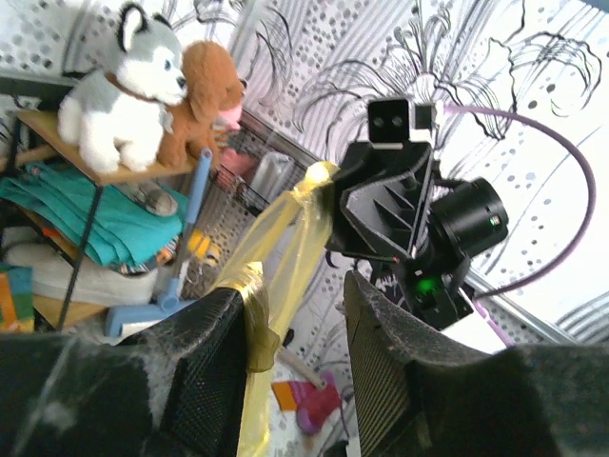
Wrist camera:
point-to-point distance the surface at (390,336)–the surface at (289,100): 895 millimetres
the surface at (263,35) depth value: 898 millimetres
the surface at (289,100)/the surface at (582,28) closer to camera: the surface at (582,28)
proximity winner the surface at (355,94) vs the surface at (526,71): the surface at (526,71)
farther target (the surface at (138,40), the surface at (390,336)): the surface at (138,40)
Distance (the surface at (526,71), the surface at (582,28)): 98 millimetres
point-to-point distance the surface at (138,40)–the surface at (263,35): 468 millimetres
